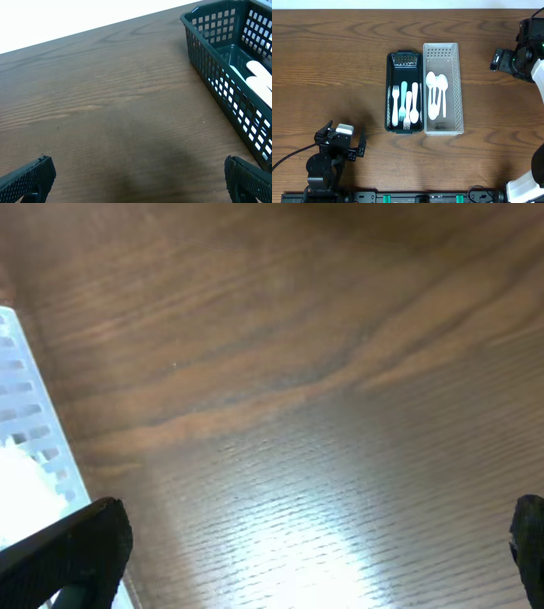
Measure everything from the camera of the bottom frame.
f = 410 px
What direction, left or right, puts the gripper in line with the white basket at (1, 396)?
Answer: left
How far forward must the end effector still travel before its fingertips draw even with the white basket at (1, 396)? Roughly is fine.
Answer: 12 cm
